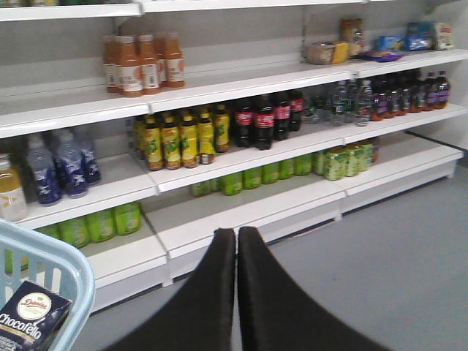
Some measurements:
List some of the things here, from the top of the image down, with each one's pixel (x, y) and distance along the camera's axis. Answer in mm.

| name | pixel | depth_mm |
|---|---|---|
| orange sauce bottle | [159, 41] | 1314 |
| orange sauce bottle | [173, 55] | 1328 |
| blue bottle | [69, 153] | 1172 |
| green can | [336, 157] | 1736 |
| blue bottle | [40, 161] | 1134 |
| green can | [127, 216] | 1405 |
| green can | [101, 226] | 1369 |
| green can | [74, 232] | 1328 |
| light blue plastic basket | [55, 265] | 325 |
| black package | [30, 320] | 276 |

